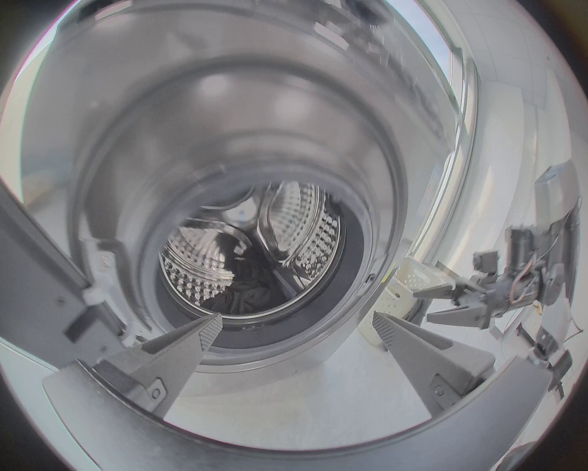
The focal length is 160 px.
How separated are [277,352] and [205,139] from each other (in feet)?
1.193

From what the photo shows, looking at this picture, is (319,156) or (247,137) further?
(319,156)

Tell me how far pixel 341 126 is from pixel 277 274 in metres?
0.463

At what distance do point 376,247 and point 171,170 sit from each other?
285 millimetres

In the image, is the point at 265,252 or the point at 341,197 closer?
the point at 341,197

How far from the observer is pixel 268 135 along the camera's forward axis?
0.106 m

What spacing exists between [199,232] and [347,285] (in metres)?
0.403

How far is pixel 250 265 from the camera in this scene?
49.8 cm

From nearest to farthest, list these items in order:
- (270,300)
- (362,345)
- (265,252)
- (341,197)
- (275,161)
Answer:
(275,161), (341,197), (270,300), (265,252), (362,345)

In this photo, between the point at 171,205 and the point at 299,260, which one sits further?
the point at 299,260

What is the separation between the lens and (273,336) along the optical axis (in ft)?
0.932

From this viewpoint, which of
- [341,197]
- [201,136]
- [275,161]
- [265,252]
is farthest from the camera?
[265,252]

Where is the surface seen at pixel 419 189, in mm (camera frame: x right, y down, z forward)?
(206, -74, 212)

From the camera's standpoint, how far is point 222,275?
0.459 m

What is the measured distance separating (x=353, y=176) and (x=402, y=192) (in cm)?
10.1

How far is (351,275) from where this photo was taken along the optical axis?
26.9cm

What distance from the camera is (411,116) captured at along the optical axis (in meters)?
0.133

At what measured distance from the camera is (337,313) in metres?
0.311

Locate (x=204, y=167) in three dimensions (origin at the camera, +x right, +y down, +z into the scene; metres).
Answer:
(-0.062, -0.048, 0.098)

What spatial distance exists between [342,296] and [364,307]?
12.0 cm

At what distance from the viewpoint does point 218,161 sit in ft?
0.328

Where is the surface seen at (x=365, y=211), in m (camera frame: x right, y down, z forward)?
(0.090, -0.030, 0.186)

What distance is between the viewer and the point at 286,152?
11.7 centimetres
